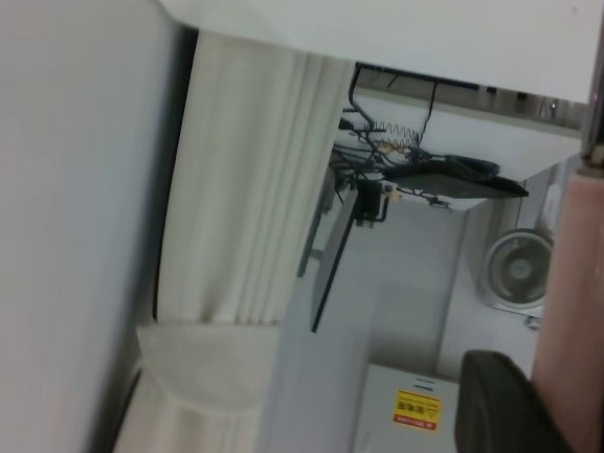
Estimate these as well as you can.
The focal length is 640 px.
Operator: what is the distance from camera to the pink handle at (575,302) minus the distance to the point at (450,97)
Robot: approximately -986 mm
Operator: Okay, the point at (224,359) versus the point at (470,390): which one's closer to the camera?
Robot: the point at (470,390)
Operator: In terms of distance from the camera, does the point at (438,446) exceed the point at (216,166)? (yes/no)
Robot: yes
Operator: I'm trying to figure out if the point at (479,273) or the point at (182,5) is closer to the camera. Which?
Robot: the point at (182,5)
